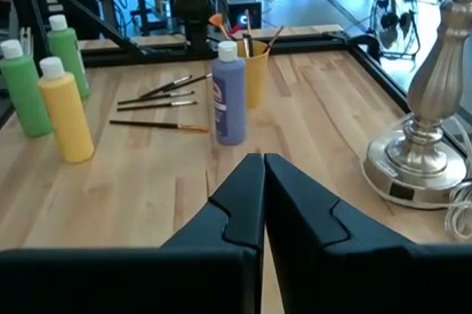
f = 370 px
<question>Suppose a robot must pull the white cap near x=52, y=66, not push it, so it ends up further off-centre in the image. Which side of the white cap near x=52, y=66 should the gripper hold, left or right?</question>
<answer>left</answer>
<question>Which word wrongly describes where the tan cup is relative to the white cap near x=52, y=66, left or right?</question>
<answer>left</answer>
